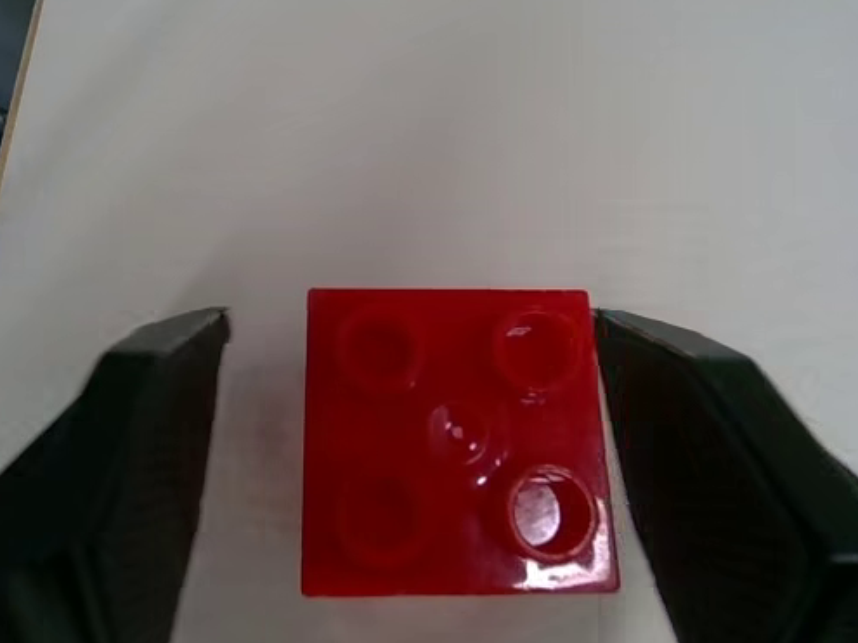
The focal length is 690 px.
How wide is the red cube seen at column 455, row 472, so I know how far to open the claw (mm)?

About 33 mm

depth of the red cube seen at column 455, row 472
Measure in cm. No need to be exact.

About 8 cm

